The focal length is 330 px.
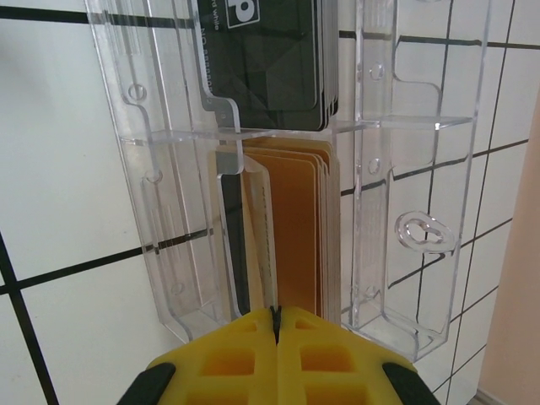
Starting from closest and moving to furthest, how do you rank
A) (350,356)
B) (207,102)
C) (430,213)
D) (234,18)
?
(350,356) → (234,18) → (207,102) → (430,213)

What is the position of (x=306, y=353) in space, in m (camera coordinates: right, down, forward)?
(0.008, 0.031, 0.070)

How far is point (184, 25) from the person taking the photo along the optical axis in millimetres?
145

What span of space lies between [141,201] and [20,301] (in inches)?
2.46

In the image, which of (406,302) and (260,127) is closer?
(260,127)

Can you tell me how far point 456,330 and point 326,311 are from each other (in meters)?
0.369

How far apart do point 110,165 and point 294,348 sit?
114 mm

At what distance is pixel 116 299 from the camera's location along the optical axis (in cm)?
15.8

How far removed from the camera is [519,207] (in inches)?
16.57

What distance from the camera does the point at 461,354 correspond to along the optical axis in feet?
1.436

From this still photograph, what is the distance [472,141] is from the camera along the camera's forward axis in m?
0.315

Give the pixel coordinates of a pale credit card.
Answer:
(267, 236)

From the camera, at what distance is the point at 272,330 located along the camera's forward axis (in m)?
0.077

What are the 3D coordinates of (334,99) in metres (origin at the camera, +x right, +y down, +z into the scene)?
(0.020, -0.033, 0.105)

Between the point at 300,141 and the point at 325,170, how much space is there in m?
0.015

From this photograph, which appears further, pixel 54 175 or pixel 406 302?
pixel 406 302

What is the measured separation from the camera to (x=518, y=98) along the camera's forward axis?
1.145 feet

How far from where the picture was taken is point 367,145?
9.14 inches
